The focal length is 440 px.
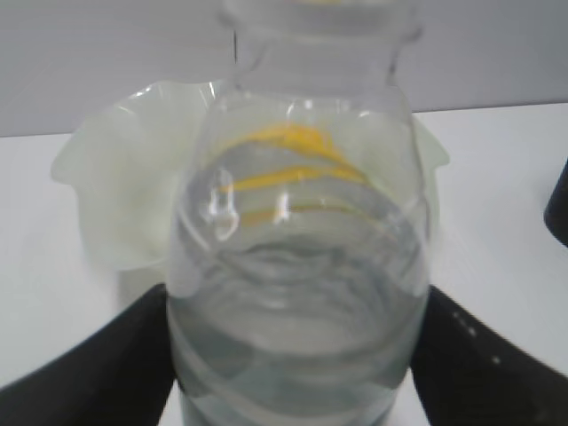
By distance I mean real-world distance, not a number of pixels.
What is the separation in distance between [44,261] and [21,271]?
0.038ft

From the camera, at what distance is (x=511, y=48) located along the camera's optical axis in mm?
409

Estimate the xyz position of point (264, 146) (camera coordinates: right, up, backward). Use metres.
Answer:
(-0.014, 0.037, -0.322)

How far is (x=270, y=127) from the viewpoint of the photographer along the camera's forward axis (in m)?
0.345

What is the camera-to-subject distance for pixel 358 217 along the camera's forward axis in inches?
10.45

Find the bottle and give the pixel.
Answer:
(298,266)

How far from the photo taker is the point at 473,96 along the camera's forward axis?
42.7cm

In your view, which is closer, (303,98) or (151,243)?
(151,243)

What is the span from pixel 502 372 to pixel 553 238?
230 millimetres

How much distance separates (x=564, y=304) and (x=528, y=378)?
0.607 feet

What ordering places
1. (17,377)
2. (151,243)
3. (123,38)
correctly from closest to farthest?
(17,377), (151,243), (123,38)

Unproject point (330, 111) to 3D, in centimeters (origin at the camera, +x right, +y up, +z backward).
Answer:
(4.0, 7.4, -37.6)

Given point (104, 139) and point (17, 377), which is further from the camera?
point (104, 139)

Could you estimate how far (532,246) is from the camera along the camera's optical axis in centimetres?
26.2

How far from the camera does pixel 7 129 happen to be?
1.157 feet

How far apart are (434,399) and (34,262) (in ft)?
0.726

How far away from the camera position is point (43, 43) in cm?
32.4

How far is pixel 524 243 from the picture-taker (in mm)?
264
